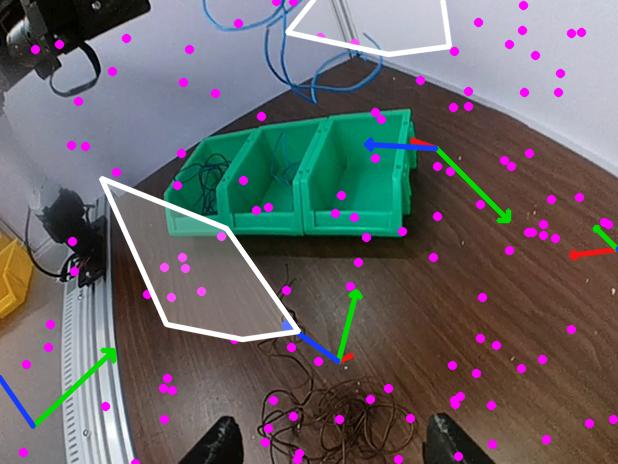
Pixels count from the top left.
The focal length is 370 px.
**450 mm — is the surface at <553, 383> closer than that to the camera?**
yes

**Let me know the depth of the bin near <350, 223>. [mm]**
427 mm

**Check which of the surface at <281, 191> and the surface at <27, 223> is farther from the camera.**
the surface at <27, 223>

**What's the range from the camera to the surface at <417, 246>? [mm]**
417 mm

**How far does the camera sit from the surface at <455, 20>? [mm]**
529 mm

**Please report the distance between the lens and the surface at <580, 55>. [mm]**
353 mm

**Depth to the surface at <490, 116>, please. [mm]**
528 mm

